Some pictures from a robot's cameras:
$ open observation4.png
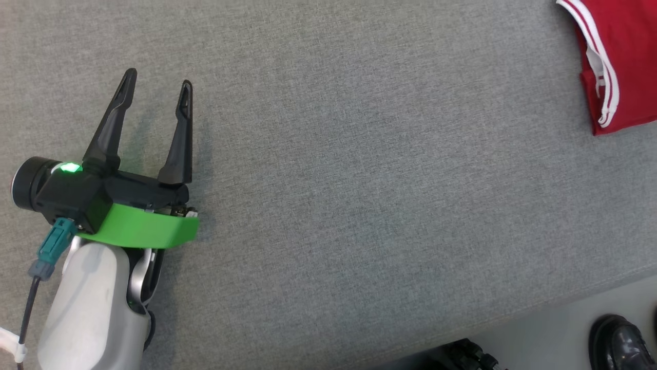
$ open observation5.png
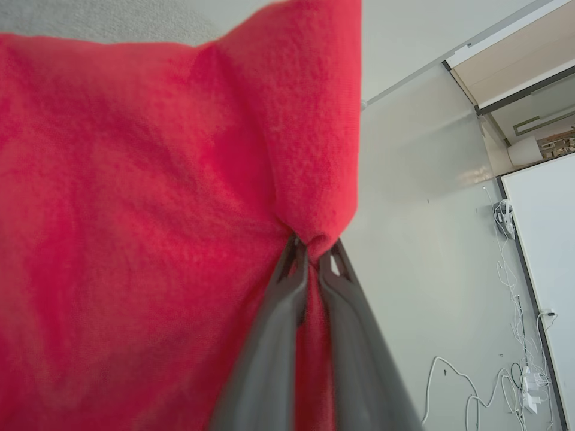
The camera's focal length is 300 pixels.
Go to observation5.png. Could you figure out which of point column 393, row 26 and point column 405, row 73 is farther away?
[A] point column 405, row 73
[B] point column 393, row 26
A
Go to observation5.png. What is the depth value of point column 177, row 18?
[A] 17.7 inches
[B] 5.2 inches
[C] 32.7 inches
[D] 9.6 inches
D
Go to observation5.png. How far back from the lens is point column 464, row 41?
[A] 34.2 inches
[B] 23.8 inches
B
